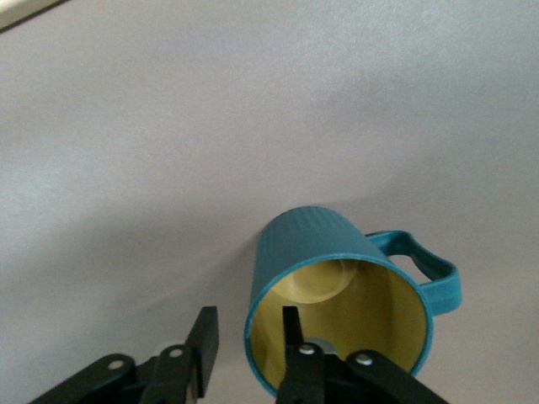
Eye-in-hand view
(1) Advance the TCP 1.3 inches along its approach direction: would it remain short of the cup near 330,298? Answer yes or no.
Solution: Yes.
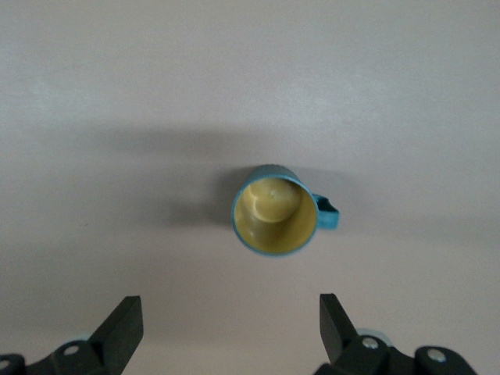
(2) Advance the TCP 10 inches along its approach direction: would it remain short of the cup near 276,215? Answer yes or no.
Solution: No.
